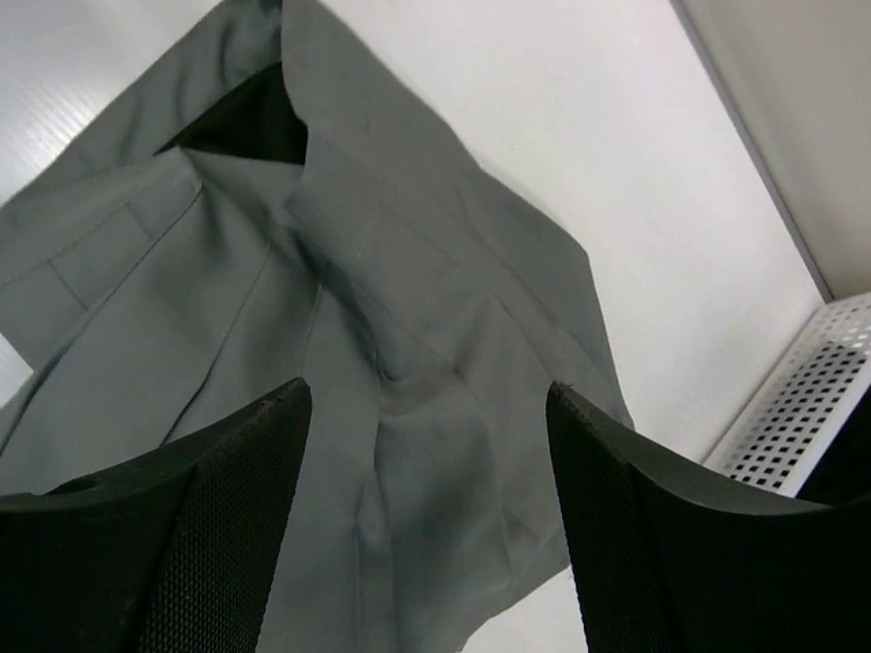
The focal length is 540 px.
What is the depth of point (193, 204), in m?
0.242
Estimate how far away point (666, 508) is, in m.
0.066
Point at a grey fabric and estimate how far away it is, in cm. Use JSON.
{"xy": [180, 282], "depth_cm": 23.0}
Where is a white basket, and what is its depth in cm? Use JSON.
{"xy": [772, 448], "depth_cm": 40.2}
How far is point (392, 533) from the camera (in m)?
0.284
